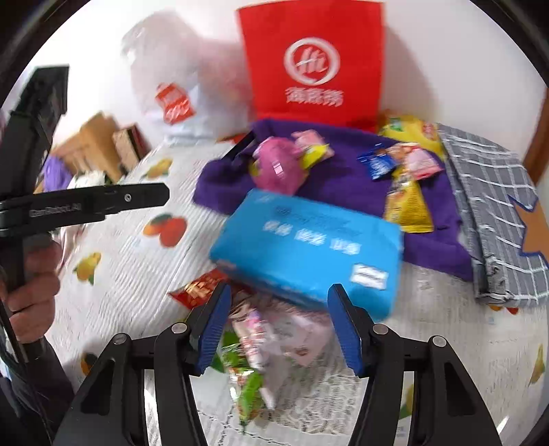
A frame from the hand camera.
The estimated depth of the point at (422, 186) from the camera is 10.2 in.
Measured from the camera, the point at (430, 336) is 6.0 in away.
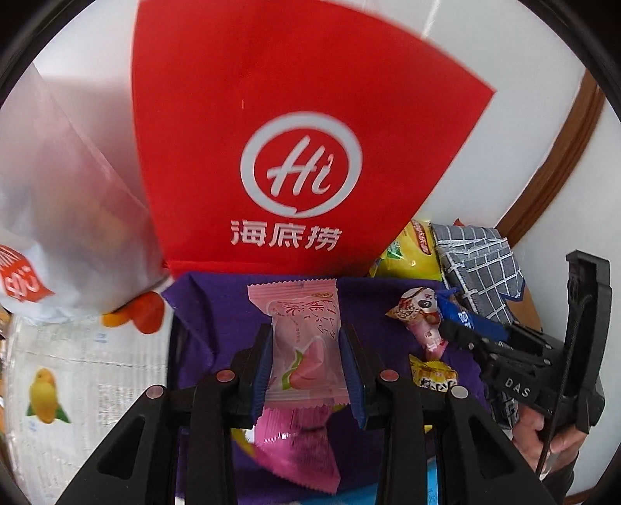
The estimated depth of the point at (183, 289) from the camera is 8.0 in.
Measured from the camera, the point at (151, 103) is 3.4 in away.
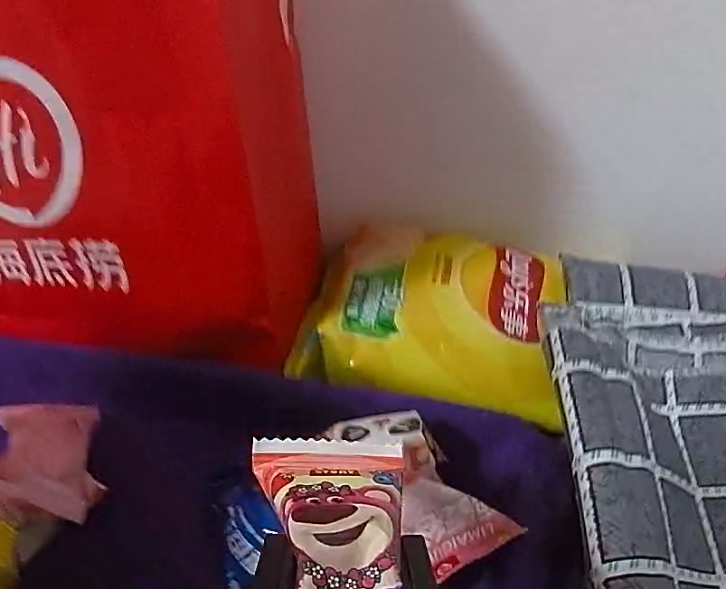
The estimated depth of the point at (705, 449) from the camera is 8.6 in.
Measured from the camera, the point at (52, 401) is 10.7 in away.
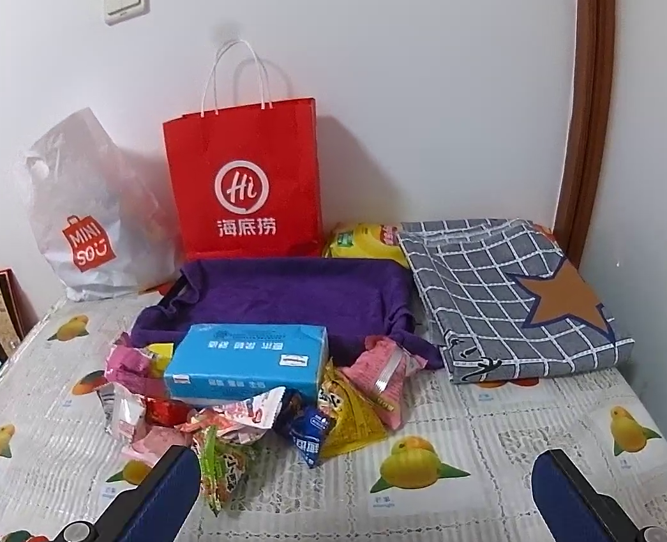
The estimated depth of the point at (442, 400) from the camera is 14.8 in.
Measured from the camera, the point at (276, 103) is 23.5 in away.
